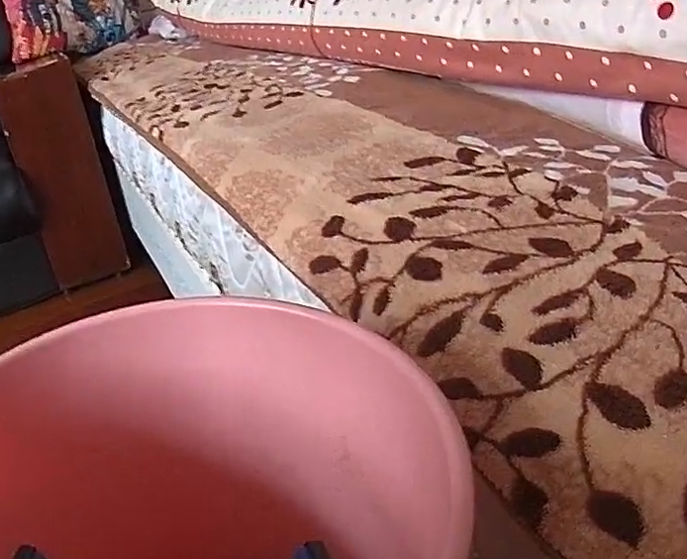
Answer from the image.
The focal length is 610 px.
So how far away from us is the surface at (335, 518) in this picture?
The surface at (335, 518) sits 0.290 m from the camera.

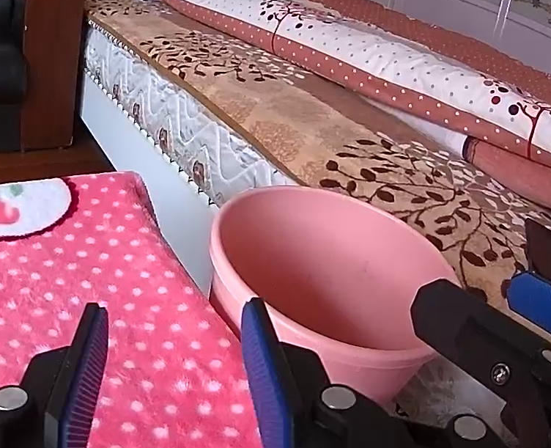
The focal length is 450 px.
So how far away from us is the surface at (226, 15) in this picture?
The surface at (226, 15) sits 1.075 m from the camera.

